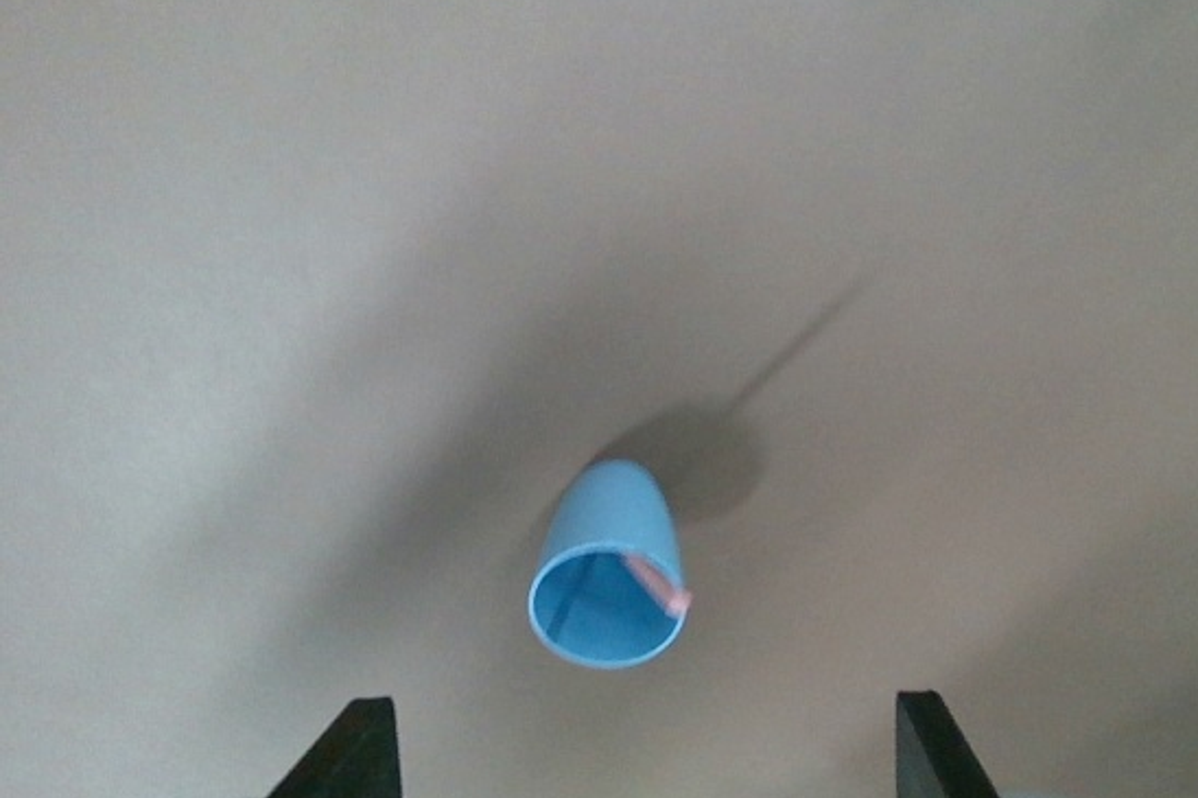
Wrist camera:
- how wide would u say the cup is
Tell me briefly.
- Best guess: 7.2 centimeters.
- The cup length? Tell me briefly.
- Estimated 11.0 centimeters.
